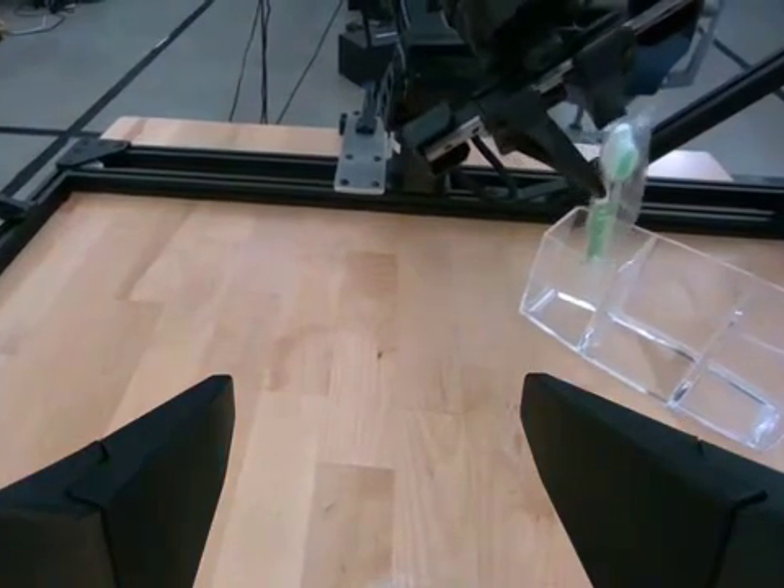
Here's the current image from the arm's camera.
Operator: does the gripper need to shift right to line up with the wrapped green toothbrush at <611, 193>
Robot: yes
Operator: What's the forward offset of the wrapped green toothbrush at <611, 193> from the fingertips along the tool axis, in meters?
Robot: 0.220
